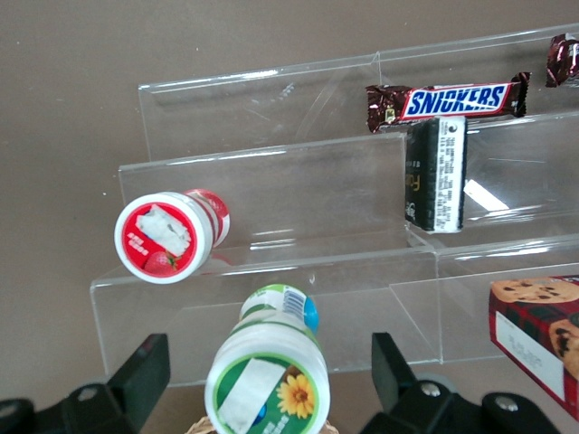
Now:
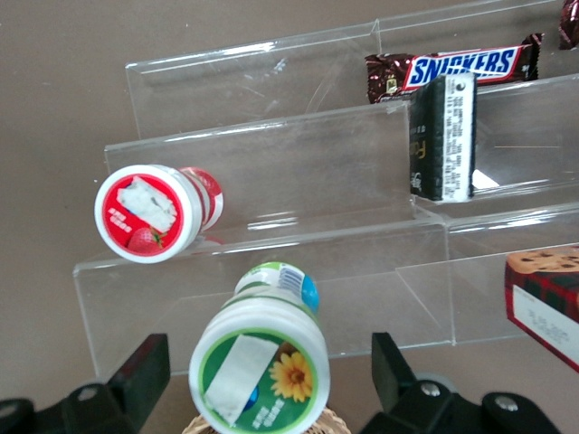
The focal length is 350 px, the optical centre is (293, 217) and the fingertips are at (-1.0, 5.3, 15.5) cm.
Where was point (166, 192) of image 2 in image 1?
[182, 219]
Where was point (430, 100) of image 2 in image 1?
[424, 140]
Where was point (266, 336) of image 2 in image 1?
[275, 360]
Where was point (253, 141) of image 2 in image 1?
[259, 166]
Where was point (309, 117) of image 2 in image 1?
[313, 145]
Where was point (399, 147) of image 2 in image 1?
[396, 176]
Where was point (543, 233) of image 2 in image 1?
[524, 262]
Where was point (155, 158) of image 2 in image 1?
[166, 179]
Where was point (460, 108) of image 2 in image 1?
[451, 147]
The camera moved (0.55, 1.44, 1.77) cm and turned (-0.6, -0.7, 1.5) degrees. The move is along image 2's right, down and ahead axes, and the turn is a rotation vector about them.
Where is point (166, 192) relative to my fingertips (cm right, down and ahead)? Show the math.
Match in image 1: (182, 219)
Lens distortion: small
Corrected for the turn = (182, 219) rotated by (0.6, 0.7, -1.5) degrees = (187, 218)
Shift in y = 218 - 192 = 26 px
Pixels from centre = 218 - 217 = 1 px
Depth = (focal length * move down - pixels from centre * move ahead) / shift = (350 * 1.44 - 1 * 1.77) / 26 = (504 - 1.77) / 26 = 502.23 / 26 = 19.3 cm
Right of the camera = (x - centre x) * depth / focal length = (166 - 293) * 19.3 / 350 = -7.0 cm
Down from the camera = (y - centre y) * depth / focal length = (192 - 217) * 19.3 / 350 = -1.4 cm
Offset = (right, down, depth) - fingertips = (-7.0, -1.4, 19.3) - (-1.0, 5.3, 15.5) = (-6.0, -6.7, 3.8) cm
Between the fingers? no
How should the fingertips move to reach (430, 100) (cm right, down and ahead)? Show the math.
Match in image 1: (424, 140)
Lens distortion: small
Corrected for the turn = (424, 140) rotated by (0.6, 0.7, -1.5) degrees = (427, 132)
Shift in y = 132 - 100 = 32 px
Pixels from centre = 132 - 217 = -85 px
Depth = (focal length * move down - pixels from centre * move ahead) / shift = (350 * 1.44 - (-85) * 1.77) / 32 = (504 - (-150.45)) / 32 = 654.45 / 32 = 20.5 cm
Right of the camera = (x - centre x) * depth / focal length = (430 - 293) * 20.5 / 350 = 8.0 cm
Down from the camera = (y - centre y) * depth / focal length = (100 - 217) * 20.5 / 350 = -6.9 cm
Offset = (right, down, depth) - fingertips = (8.0, -6.9, 20.5) - (-1.0, 5.3, 15.5) = (9.0, -12.2, 5.0) cm
Between the fingers? no
